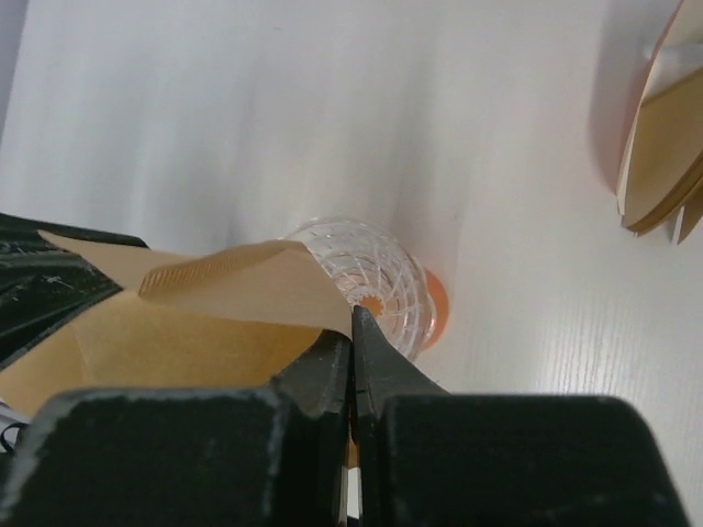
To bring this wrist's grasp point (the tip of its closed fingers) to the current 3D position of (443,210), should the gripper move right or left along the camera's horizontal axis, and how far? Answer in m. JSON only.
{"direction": "right", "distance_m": 0.088}

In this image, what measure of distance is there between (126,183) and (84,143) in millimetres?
104

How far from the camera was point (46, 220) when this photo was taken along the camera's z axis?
23.56 inches

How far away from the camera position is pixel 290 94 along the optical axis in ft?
1.627

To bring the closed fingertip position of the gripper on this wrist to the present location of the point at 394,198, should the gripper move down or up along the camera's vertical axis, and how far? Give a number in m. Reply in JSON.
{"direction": "up", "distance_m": 0.087}

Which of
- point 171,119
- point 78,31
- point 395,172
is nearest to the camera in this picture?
point 395,172

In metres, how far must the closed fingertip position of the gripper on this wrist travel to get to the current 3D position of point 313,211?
0.336

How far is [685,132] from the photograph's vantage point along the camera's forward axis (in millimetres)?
312

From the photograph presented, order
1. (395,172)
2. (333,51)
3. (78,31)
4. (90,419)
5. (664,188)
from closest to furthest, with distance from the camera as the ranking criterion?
(90,419) < (664,188) < (395,172) < (333,51) < (78,31)

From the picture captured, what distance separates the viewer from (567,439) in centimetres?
3.2

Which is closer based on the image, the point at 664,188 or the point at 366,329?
the point at 366,329

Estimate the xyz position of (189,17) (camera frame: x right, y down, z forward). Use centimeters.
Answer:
(-21.8, -32.5, 55.3)

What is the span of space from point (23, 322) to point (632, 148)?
43.3 cm

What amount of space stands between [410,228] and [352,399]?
0.362m

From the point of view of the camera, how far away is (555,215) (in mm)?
397

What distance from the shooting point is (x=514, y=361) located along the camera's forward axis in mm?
398

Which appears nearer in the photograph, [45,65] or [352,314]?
[352,314]

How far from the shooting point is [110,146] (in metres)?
0.574

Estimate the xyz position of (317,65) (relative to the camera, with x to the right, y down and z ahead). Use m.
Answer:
(-0.044, -0.230, 0.489)

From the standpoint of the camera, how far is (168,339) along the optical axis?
162mm

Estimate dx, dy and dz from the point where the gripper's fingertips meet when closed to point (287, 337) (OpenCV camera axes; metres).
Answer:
(-0.023, 0.008, 0.003)

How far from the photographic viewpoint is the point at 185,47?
55.1 centimetres

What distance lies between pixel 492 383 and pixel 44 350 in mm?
351

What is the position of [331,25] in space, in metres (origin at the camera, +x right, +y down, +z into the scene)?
(-0.029, -0.275, 0.488)

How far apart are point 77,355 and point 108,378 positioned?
0.092 meters

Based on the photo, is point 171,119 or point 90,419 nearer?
point 90,419
